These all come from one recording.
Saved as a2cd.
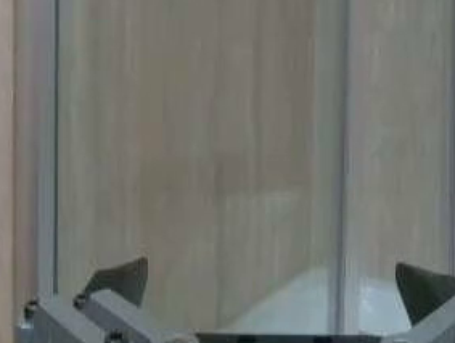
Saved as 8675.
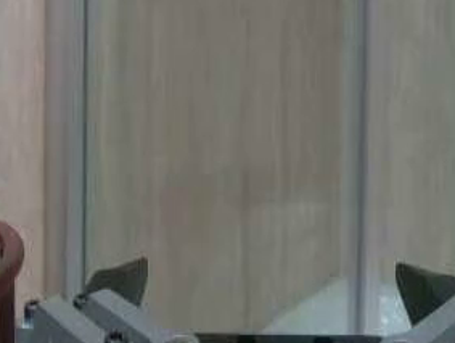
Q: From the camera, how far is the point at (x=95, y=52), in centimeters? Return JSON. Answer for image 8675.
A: {"estimate_cm": 56.9}
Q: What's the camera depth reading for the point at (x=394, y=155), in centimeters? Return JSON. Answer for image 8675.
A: {"estimate_cm": 39.1}
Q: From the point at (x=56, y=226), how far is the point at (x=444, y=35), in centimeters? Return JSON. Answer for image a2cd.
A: {"estimate_cm": 40.4}
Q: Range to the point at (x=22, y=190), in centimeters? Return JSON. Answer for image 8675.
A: {"estimate_cm": 56.0}
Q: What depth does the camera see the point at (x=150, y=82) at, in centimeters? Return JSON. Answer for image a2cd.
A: {"estimate_cm": 56.2}
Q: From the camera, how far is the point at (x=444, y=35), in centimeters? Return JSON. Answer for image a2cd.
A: {"estimate_cm": 38.1}
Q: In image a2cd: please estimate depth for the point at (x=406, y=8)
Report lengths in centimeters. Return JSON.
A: {"estimate_cm": 38.2}
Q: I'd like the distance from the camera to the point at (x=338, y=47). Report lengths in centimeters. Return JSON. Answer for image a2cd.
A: {"estimate_cm": 39.7}
